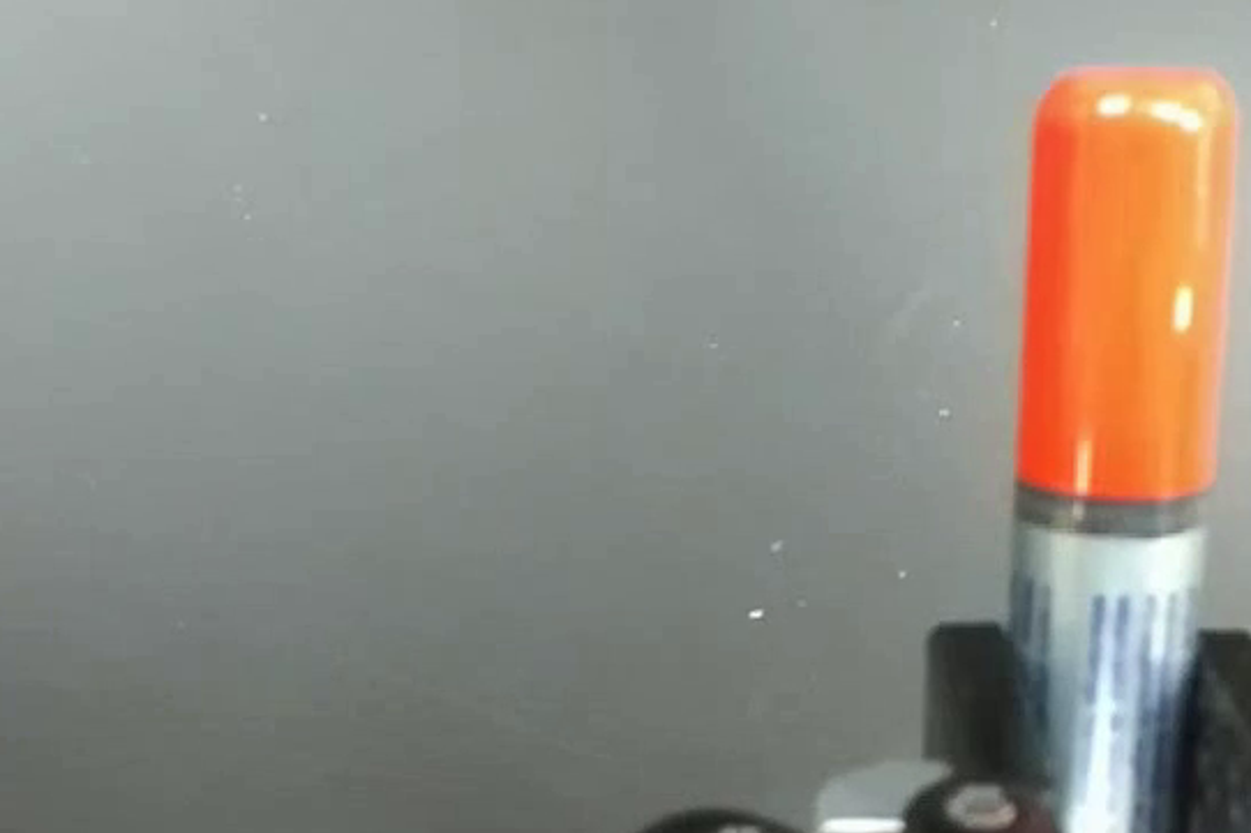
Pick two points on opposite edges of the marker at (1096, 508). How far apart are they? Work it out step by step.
Physical span ≈ 1.7 cm
Endpoints: (1017, 503), (1199, 515)
Span in the image = √((1199 − 1017)² + (515 − 503)²) = 182 px
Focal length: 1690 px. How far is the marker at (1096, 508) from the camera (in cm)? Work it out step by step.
Depth = focal length × physical span ÷ span in the image = 1690 × 1.7 ÷ 182 = 15.8 cm
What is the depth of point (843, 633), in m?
0.31
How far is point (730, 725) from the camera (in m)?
0.31
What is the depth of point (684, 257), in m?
0.32
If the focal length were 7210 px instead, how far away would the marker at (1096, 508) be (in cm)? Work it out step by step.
Depth = focal length × physical span ÷ span in the image = 7210 × 1.7 ÷ 182 = 67.3 cm
